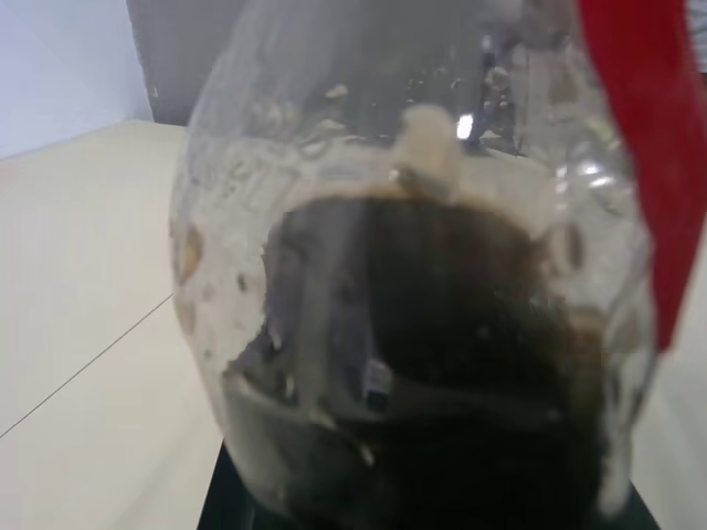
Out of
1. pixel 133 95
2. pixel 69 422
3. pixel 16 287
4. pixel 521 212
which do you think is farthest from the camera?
pixel 133 95

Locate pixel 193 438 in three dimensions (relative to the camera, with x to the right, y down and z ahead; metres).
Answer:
(-0.074, 0.080, 0.201)

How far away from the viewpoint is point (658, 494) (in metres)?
0.179

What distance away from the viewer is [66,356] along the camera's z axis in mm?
245

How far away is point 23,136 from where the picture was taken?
54.3 cm

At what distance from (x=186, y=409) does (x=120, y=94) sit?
61.7 cm

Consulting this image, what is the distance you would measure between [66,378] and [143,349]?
0.039 meters

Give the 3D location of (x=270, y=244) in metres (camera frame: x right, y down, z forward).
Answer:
(-0.029, -0.008, 0.151)

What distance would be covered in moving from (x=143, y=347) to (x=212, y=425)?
76 mm

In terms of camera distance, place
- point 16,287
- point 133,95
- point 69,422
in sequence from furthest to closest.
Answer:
1. point 133,95
2. point 16,287
3. point 69,422

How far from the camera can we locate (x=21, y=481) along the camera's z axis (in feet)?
0.599

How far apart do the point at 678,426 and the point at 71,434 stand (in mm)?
288

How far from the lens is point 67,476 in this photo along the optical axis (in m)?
0.185

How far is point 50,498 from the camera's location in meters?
0.177

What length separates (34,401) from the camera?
21.9cm

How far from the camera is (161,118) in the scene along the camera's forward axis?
0.703 metres

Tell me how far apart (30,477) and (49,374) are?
6.5 centimetres

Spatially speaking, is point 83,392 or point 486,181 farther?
point 83,392

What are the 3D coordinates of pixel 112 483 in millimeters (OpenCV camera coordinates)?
(-102, 92, 182)

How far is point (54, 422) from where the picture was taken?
0.208m

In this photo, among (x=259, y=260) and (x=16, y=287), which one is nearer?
(x=259, y=260)

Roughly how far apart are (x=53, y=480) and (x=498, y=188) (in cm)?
21.7

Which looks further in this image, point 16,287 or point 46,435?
point 16,287
